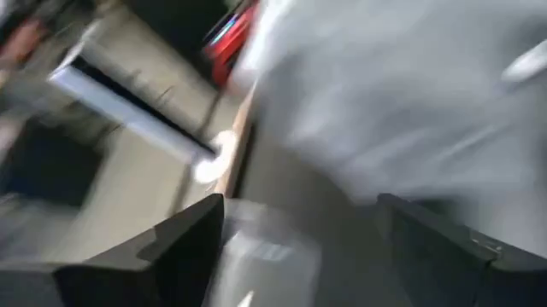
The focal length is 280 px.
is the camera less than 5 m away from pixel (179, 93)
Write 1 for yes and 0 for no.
1
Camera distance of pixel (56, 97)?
2.64 m
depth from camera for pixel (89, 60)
1.05 m
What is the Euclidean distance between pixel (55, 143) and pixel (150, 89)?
0.86 m
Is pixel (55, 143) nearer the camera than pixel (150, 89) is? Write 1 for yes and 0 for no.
1
